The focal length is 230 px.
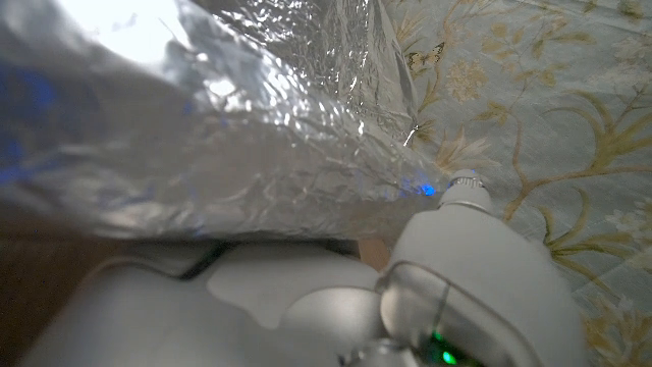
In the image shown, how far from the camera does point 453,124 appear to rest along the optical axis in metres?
0.463

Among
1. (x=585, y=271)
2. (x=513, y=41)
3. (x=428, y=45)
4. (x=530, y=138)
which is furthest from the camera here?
(x=428, y=45)

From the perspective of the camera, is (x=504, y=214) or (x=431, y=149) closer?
(x=504, y=214)

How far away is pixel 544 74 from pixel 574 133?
0.108m

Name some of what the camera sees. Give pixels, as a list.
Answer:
- foil (204, 133)

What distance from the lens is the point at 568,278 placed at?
320 millimetres

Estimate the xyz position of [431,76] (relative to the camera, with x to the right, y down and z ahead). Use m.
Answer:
(0.232, -0.241, 0.517)

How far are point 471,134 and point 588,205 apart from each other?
0.632 feet

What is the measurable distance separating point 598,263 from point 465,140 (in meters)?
0.249

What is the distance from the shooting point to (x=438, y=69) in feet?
1.672

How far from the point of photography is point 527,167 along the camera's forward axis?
1.229 ft

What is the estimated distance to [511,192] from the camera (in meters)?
0.382

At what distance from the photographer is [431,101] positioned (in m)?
0.506

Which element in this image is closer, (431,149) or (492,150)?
(492,150)

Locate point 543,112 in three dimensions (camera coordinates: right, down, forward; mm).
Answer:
(354, -120, 375)

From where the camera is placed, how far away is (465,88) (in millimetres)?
462

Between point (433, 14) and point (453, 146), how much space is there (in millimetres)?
328

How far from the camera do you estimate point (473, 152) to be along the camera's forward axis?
431 mm
